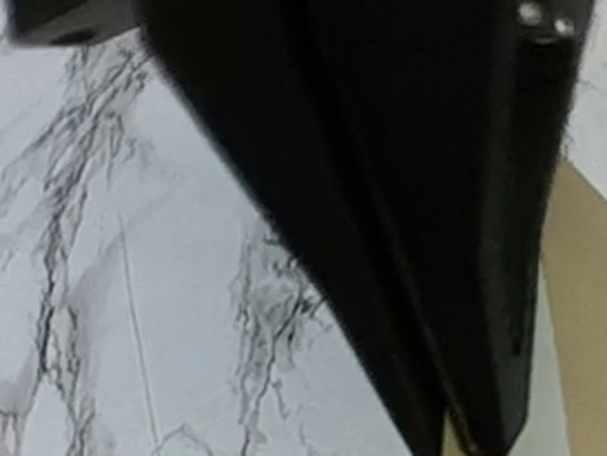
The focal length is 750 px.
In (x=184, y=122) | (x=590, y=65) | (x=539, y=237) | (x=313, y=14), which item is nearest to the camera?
(x=313, y=14)

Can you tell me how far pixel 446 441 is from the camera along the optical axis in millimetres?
104

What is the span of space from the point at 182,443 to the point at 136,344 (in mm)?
50

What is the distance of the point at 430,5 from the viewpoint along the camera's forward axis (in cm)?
7.4

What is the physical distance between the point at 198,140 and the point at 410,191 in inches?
11.04

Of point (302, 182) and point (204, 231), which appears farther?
point (204, 231)

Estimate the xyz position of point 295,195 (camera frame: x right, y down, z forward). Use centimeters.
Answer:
(-0.1, -0.4, 9.0)

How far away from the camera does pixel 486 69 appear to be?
0.07 metres

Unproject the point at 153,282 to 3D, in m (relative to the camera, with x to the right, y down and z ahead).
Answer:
(-0.066, 0.023, 0.324)

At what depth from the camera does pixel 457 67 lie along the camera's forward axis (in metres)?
0.08

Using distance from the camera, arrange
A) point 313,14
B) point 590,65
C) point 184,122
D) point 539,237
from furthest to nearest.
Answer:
1. point 184,122
2. point 590,65
3. point 539,237
4. point 313,14

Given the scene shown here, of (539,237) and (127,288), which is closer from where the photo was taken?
(539,237)

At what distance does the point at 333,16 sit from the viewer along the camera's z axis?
7.8 centimetres

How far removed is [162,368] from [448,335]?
22.8cm

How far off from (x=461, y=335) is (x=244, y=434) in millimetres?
203

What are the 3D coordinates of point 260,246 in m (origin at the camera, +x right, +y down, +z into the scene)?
(-0.018, 0.008, 0.318)

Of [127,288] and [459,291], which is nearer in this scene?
[459,291]

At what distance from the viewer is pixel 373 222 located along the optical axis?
9.0 cm

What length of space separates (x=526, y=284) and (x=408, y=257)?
0.03 meters

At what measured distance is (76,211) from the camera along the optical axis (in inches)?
13.98

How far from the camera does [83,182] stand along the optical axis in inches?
14.27

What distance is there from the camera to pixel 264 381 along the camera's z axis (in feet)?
0.95

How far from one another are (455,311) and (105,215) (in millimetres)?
282
